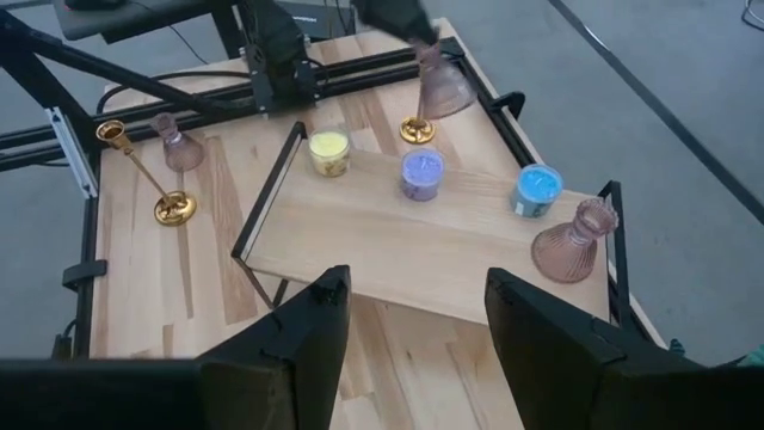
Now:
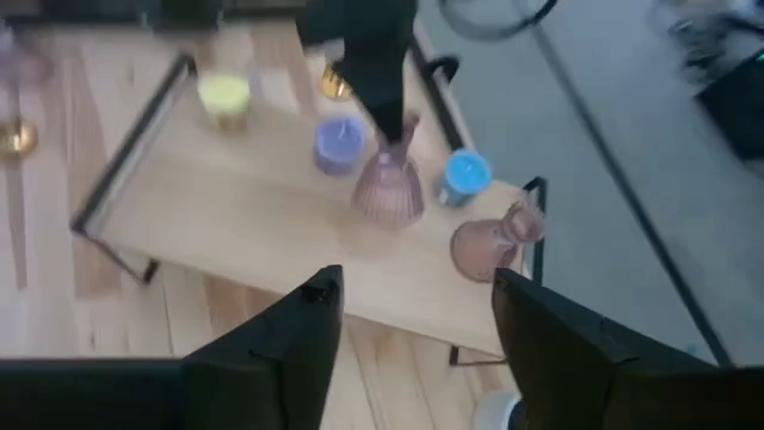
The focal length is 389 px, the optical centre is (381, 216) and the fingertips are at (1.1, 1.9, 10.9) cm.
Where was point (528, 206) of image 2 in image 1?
[597, 202]
